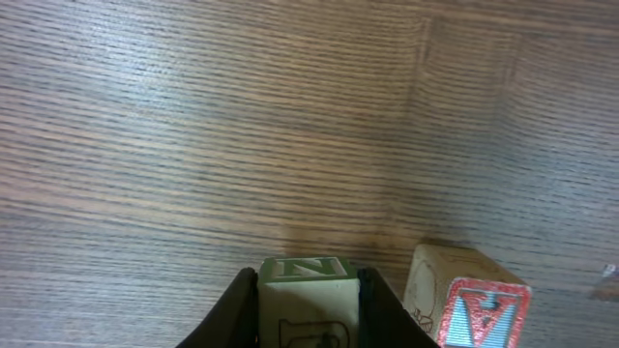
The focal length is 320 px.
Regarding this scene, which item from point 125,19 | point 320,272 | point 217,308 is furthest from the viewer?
point 125,19

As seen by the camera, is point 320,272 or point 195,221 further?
point 195,221

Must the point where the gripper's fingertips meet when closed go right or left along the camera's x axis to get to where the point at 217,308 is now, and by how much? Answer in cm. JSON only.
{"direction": "left", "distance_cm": 1.9}

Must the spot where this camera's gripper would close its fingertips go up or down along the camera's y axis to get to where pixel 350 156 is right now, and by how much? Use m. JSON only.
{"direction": "up", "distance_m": 0.041}

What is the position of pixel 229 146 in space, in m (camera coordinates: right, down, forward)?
(-0.032, -0.011, 0.124)

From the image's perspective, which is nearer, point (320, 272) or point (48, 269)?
point (320, 272)

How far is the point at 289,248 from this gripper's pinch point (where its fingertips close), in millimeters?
37

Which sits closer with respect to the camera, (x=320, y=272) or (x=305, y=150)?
(x=320, y=272)

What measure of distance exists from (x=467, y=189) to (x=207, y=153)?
10.8cm

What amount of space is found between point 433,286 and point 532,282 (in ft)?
0.20

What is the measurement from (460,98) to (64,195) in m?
0.16

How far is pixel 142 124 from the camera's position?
0.398 ft

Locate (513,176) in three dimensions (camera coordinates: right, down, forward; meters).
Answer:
(0.085, 0.001, 0.131)

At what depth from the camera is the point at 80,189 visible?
0.12 meters

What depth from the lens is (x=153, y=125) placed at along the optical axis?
121 millimetres

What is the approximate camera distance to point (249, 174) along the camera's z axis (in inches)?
4.96

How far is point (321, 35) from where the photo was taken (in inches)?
4.70

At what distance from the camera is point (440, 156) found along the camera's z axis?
0.422 feet

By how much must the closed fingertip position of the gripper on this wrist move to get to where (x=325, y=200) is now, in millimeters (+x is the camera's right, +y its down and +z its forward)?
(7, -23, 34)

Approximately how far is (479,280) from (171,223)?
4.59 inches

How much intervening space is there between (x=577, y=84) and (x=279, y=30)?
12.2cm

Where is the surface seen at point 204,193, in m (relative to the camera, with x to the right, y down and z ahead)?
(-0.043, 0.008, 0.126)

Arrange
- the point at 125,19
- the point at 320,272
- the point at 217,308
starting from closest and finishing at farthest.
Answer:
the point at 217,308 → the point at 320,272 → the point at 125,19

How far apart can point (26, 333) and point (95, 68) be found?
4.57 inches

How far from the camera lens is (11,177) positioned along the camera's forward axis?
0.12m

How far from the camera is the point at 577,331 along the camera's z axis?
144 millimetres

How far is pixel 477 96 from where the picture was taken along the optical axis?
12.6cm
